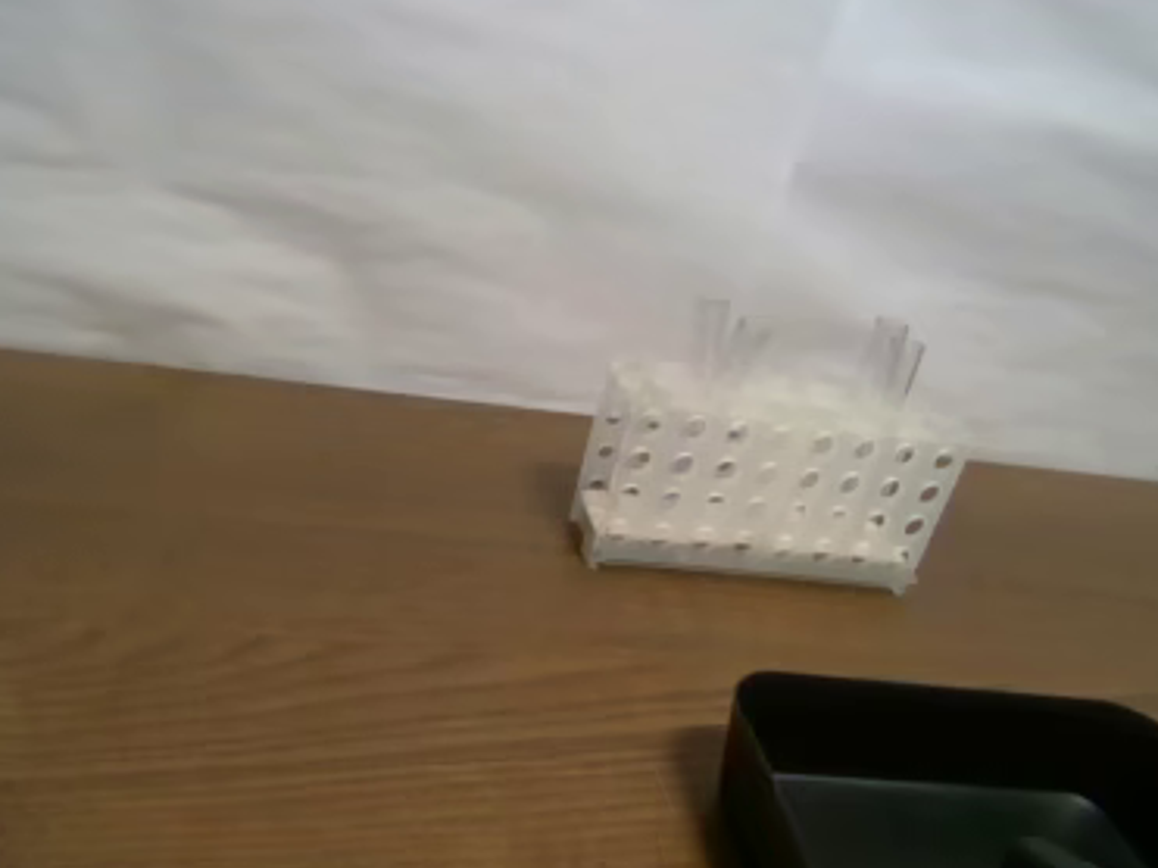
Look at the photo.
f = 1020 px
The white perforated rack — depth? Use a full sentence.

The range from the camera to the white perforated rack is 19.3 inches.

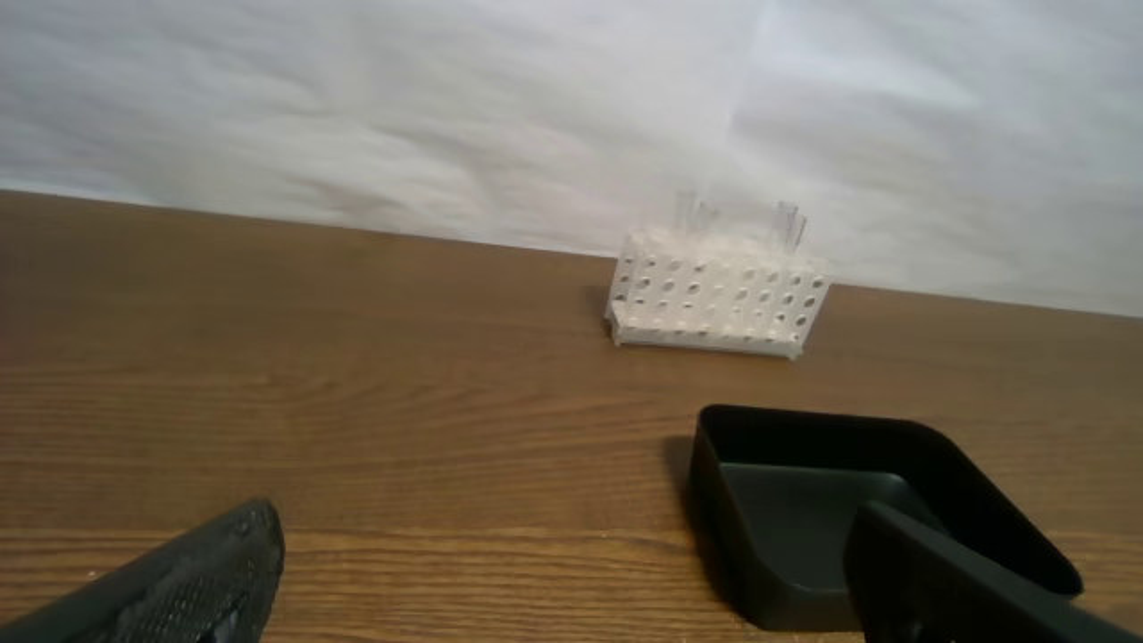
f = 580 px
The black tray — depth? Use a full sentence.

The range from the camera to the black tray is 16.1 inches.

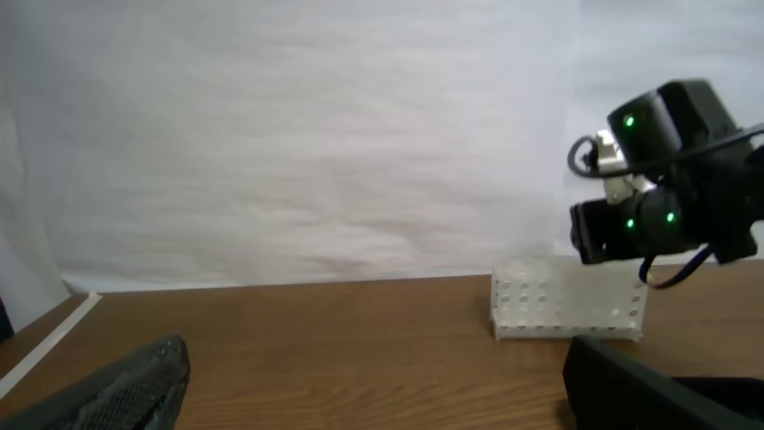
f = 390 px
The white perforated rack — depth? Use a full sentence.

The range from the camera to the white perforated rack is 19.2 inches.

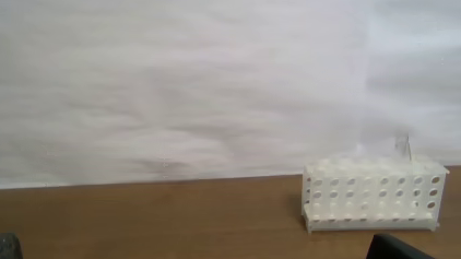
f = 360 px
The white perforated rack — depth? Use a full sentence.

The range from the camera to the white perforated rack is 19.1 inches.

